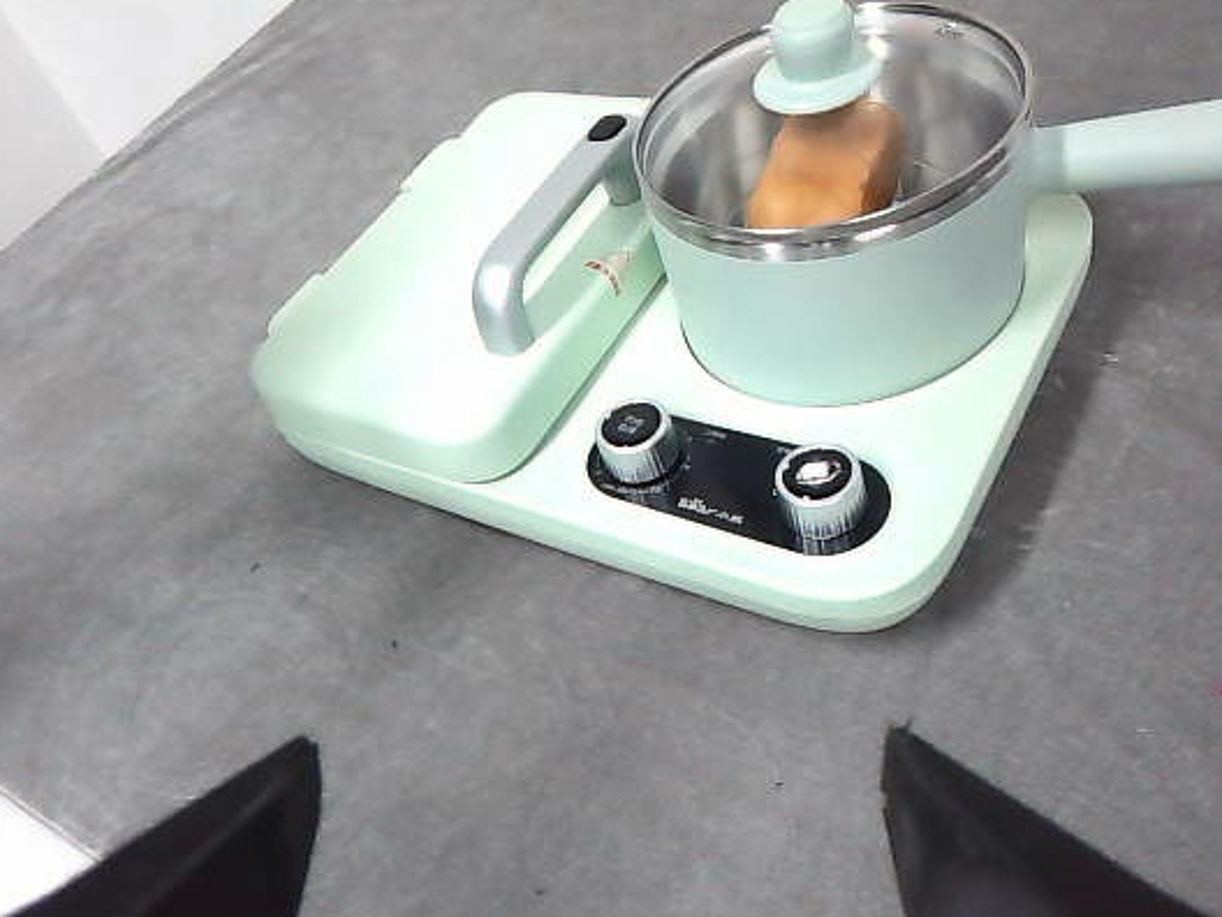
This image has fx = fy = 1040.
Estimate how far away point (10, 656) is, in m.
0.568
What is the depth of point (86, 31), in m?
1.376
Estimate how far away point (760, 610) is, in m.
0.421
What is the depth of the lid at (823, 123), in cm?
39.3
